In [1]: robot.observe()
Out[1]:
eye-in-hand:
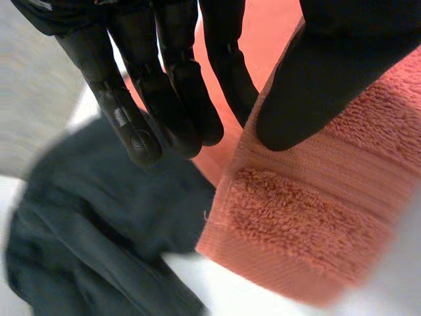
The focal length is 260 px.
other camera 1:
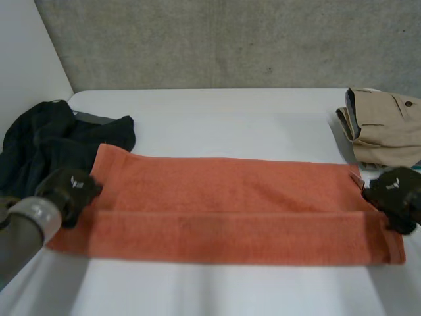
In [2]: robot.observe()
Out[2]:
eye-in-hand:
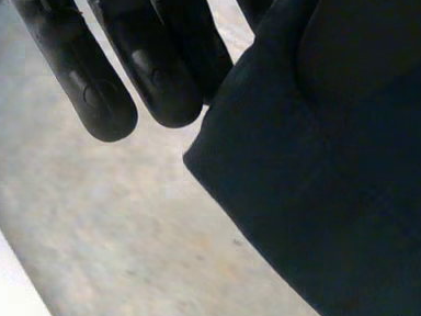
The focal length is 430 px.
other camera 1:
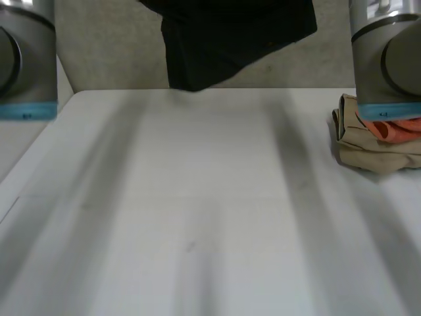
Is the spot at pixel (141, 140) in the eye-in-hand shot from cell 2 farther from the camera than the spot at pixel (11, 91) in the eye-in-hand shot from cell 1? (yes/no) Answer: Yes
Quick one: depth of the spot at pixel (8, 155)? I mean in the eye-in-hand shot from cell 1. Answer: Approximately 62.6 cm
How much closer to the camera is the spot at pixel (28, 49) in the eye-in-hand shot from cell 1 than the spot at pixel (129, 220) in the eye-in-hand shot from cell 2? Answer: 16.8 cm
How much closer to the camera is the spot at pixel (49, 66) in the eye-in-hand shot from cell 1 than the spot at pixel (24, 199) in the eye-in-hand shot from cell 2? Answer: 26.0 cm
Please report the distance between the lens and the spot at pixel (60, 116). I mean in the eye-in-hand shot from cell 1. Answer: Approximately 63.4 cm
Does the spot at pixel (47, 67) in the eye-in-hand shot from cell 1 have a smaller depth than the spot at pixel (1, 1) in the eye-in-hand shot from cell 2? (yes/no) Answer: Yes
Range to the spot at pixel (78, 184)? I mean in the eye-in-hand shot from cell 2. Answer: Approximately 82.8 cm
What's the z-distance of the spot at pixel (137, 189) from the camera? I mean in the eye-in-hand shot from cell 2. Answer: Approximately 76.1 cm
